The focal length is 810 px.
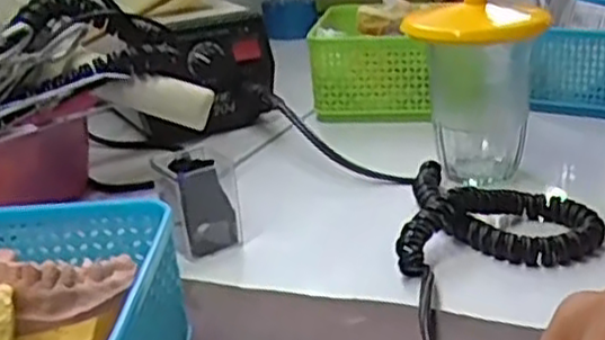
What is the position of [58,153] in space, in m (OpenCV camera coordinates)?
(-0.148, -0.009, 0.512)

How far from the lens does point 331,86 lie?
0.61 metres

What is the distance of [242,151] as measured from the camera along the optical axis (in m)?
0.59

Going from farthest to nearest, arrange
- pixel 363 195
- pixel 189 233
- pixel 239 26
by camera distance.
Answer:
pixel 239 26 > pixel 363 195 > pixel 189 233

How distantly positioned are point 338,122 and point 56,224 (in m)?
0.31

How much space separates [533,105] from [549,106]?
0.01 m

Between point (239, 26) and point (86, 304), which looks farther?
point (239, 26)

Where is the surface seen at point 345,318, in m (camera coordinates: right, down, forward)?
(0.019, 0.066, 0.354)

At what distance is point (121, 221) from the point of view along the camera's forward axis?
0.34 m

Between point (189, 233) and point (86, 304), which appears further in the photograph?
point (189, 233)

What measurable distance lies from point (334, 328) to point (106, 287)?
98 millimetres

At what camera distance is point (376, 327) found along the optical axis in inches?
13.51

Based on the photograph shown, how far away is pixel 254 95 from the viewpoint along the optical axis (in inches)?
23.87

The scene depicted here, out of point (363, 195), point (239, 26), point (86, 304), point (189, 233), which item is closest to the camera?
point (86, 304)

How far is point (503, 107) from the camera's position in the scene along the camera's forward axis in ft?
1.66

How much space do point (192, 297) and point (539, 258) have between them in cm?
17.0

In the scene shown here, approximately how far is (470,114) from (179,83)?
177 millimetres

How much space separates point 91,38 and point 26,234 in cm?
20.1

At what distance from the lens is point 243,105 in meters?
0.62

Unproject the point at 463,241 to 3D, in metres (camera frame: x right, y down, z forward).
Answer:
(0.084, 0.037, 0.413)

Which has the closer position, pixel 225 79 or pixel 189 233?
pixel 189 233

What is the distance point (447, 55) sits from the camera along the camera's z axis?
0.48m

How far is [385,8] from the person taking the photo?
2.182ft
